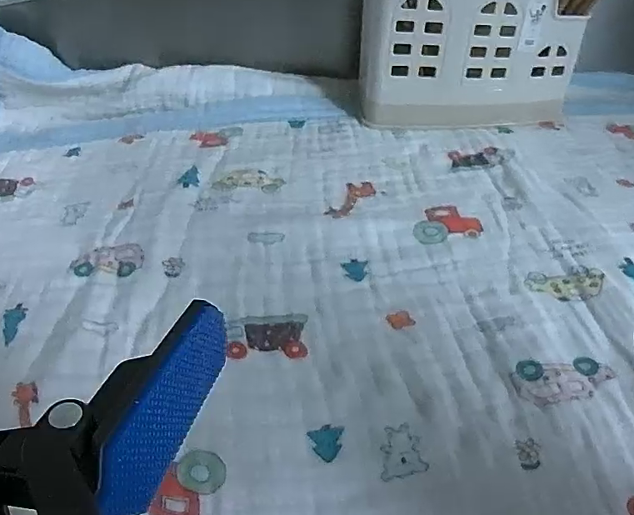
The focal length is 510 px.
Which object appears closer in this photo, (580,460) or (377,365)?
(580,460)

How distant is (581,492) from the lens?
0.606 ft

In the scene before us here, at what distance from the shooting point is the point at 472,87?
1.276 feet

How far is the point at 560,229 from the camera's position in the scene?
0.309 metres

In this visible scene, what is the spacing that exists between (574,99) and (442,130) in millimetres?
170

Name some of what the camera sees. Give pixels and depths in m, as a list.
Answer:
- white cloth (393, 288): 0.284 m
- white utensil caddy (474, 42): 0.359 m

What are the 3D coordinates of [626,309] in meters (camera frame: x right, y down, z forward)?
(0.172, 0.036, 0.254)

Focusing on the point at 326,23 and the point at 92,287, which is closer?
the point at 92,287

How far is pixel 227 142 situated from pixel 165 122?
0.233ft

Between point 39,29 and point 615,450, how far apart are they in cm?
54.8

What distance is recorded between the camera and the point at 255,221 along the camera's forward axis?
12.90 inches

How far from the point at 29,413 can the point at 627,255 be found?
356 millimetres

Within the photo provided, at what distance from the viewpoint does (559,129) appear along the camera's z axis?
0.411m

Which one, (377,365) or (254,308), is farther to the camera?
(254,308)

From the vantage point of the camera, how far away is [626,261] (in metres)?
0.279

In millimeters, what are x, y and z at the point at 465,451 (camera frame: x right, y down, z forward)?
(60, 87, 209)

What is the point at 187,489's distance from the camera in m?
0.201

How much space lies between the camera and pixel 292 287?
0.287m
